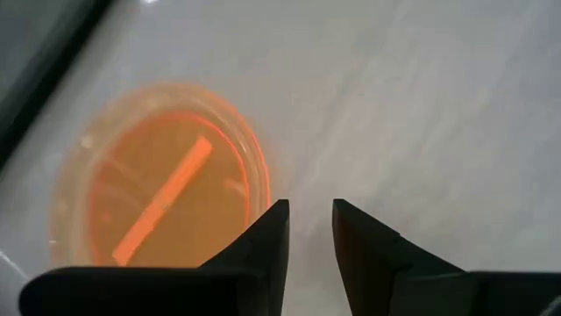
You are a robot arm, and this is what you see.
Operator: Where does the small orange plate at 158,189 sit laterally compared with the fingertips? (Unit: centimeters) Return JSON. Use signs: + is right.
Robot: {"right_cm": -10.0}
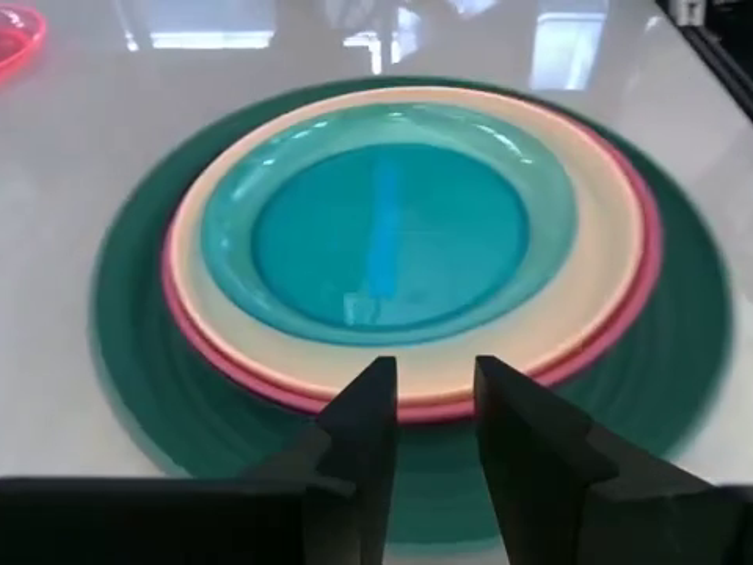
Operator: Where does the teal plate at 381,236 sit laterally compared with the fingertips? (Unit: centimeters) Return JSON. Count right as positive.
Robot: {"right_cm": -1.2}
